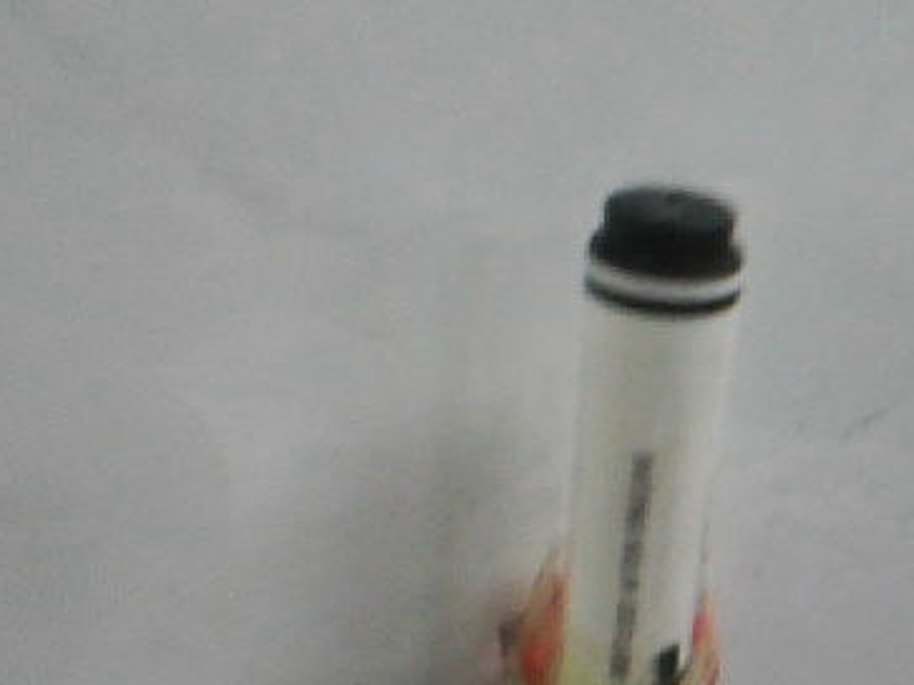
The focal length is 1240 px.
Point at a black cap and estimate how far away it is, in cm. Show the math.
Pixel: (658, 230)
Edge pixels: (598, 232), (731, 232)
Size in the image = 731 - 598 = 133 px
Actual size ≈ 1.3 cm
Depth = focal length * actual size / size in the image = 1240 * 1.3 / 133 = 12.1 cm
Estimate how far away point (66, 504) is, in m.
0.13
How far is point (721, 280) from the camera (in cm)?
12.1
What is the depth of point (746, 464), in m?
0.16
